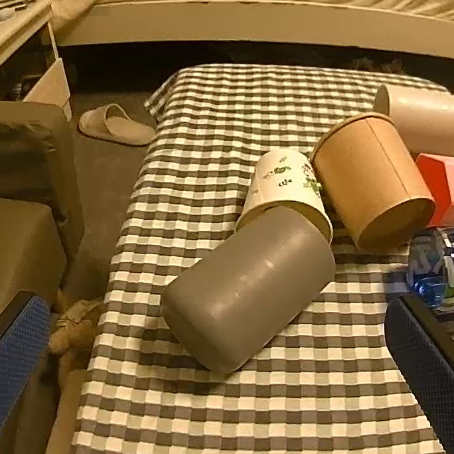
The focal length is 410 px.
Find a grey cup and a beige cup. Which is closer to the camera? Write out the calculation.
Grey cup: pixel (248, 297), depth ≈ 23.1 cm
Beige cup: pixel (424, 121), depth ≈ 36.9 cm
Compare the depths: 23.1 < 36.9
Closer: grey cup
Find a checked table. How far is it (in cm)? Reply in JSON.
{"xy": [298, 423], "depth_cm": 22.2}
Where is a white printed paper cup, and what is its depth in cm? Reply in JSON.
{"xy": [285, 191], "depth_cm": 28.2}
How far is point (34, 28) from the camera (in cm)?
105.0
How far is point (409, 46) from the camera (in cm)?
119.8
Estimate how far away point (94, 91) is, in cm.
150.3
